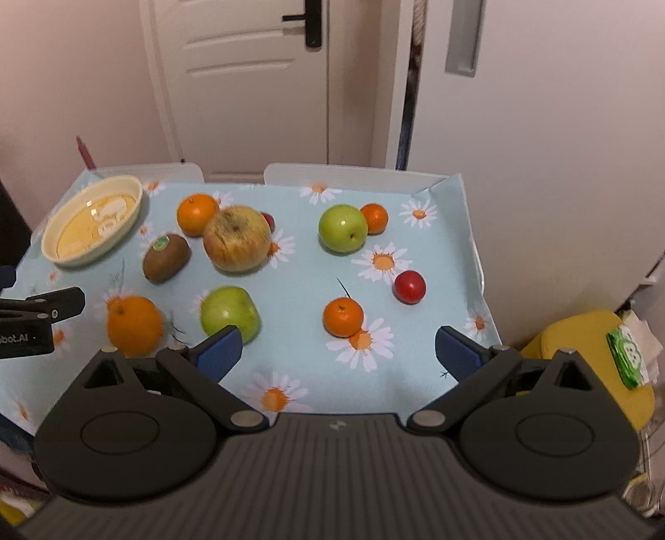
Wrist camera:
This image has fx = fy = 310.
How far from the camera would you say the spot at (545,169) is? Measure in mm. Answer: 449
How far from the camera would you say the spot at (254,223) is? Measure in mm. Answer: 316
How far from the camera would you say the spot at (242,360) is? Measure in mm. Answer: 267
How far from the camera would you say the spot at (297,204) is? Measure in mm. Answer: 424
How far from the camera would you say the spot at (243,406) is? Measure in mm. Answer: 62
